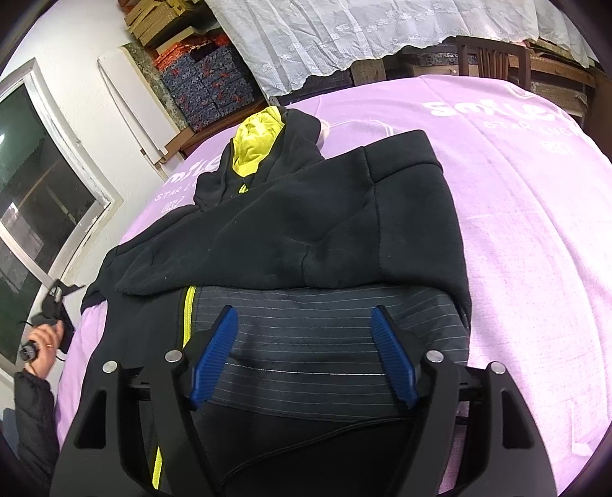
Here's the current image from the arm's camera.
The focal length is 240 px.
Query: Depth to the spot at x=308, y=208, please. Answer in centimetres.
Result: 17.2 centimetres
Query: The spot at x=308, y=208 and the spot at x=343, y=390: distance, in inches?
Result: 4.9 inches
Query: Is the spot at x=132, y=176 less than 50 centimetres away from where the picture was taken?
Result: No
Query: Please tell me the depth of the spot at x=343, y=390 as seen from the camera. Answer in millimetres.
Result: 95 millimetres
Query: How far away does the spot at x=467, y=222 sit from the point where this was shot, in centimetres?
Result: 13.9 centimetres
